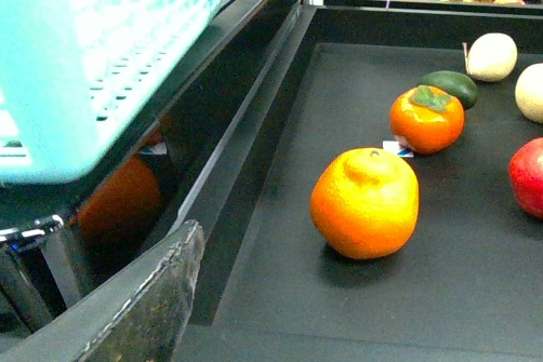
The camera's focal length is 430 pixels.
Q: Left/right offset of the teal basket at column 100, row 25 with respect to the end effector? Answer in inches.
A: 5 in left
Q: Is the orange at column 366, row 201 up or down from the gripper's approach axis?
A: down
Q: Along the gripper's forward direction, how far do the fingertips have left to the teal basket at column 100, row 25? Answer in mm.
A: 141 mm
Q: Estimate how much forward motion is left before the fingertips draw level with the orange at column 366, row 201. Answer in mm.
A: 220 mm
